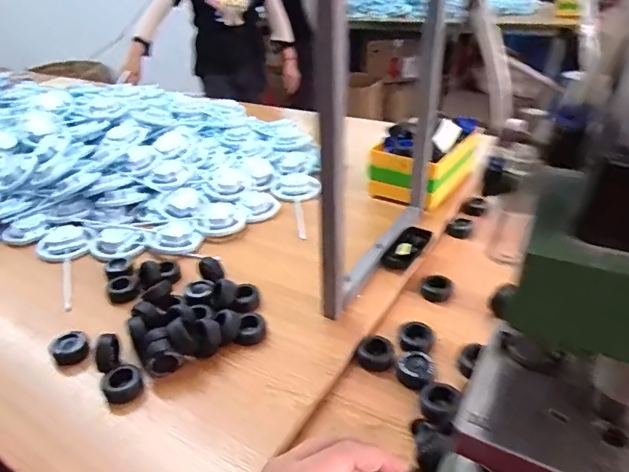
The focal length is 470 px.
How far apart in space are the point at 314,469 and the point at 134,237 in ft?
2.293

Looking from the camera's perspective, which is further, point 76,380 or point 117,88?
point 117,88

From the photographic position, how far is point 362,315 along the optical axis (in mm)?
697

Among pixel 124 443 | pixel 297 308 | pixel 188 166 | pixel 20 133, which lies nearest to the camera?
pixel 124 443

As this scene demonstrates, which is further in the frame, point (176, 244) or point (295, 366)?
point (176, 244)

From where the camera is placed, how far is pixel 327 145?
20.97 inches

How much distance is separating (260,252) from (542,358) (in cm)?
66.9

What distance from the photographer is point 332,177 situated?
1.810 ft

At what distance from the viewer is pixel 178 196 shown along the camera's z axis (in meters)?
0.960

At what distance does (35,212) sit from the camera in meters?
1.017

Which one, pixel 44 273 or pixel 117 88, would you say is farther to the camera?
pixel 117 88

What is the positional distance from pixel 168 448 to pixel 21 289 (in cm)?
50.7

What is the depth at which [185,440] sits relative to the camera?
0.506 metres

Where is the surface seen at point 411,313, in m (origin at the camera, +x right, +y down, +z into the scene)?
(0.146, 0.118, 0.724)

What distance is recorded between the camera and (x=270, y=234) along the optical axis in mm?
919

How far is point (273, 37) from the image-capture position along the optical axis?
2644 mm

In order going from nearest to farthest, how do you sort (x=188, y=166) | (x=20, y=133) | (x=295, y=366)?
1. (x=295, y=366)
2. (x=188, y=166)
3. (x=20, y=133)

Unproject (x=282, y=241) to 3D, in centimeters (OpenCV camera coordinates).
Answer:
(-6.4, 1.1, 92.2)

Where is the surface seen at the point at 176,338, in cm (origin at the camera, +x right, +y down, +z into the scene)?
(-17.6, 13.1, 59.2)

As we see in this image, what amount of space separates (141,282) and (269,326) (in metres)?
0.240

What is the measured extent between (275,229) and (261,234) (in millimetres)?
30

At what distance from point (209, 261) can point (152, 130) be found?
2.070 feet

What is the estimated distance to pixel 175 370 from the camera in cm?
59.8
